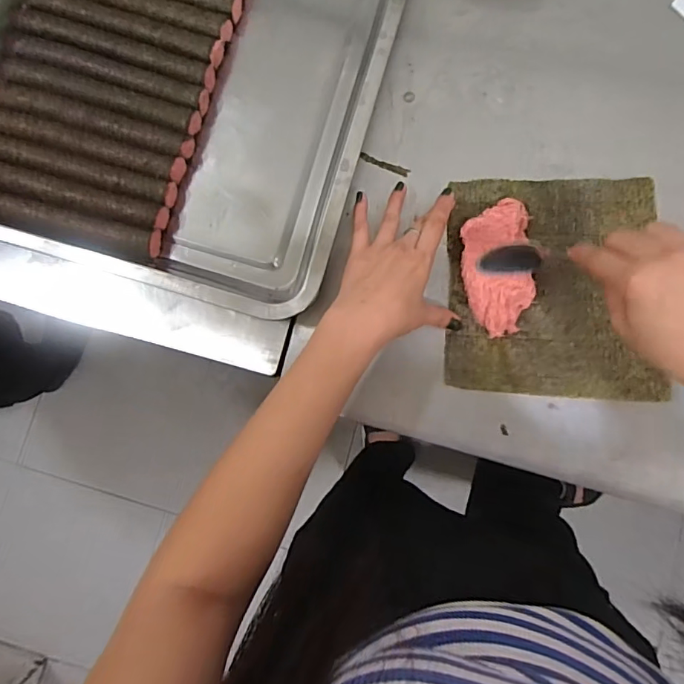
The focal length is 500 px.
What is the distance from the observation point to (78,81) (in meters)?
0.45

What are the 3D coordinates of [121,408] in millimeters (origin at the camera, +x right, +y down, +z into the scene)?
(-614, 176, 1414)

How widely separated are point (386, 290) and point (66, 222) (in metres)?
0.30

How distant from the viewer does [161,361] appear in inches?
55.31

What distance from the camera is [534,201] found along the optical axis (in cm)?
46.5

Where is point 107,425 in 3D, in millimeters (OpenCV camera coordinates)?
(-651, 220, 1415)

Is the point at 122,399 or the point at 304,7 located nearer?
the point at 304,7

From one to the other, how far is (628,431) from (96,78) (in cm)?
58.4

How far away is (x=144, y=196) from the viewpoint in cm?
45.0

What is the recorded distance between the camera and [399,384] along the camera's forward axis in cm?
47.9

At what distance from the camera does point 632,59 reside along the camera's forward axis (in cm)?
46.0

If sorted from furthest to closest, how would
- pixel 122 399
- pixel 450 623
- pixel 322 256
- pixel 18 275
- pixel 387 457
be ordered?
pixel 122 399 > pixel 387 457 > pixel 18 275 > pixel 322 256 > pixel 450 623

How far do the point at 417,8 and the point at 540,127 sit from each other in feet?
0.57

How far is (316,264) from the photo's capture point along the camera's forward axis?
1.382 feet

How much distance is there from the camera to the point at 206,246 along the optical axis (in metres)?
0.47

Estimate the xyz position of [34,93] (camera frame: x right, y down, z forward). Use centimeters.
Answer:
(-29.3, -23.7, 44.7)

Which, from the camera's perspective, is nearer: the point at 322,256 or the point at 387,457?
the point at 322,256

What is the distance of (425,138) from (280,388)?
0.927 feet

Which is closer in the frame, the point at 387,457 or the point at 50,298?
the point at 50,298

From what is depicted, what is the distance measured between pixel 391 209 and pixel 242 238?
14.4 centimetres

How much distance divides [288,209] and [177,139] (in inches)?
4.78

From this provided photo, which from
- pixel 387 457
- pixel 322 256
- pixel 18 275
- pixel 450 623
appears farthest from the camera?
pixel 387 457

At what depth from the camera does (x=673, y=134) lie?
458 mm
